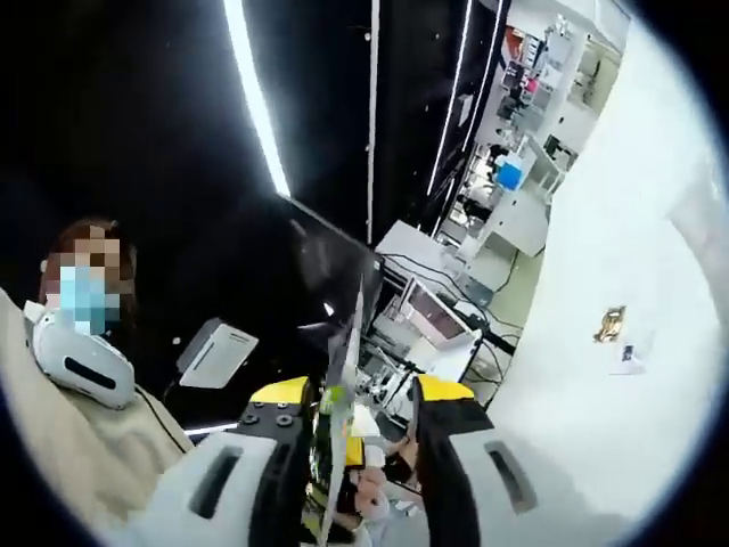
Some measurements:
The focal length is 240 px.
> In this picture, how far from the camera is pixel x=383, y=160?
3.30 m
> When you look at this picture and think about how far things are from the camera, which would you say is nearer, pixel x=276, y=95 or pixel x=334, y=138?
pixel x=276, y=95
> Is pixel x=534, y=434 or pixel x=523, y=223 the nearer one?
pixel x=534, y=434
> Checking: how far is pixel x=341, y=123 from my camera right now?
2.26 m
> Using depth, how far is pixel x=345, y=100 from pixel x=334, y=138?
0.46 m
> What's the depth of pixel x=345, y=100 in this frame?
2.07 m
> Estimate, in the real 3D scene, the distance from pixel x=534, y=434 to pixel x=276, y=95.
2.39 m
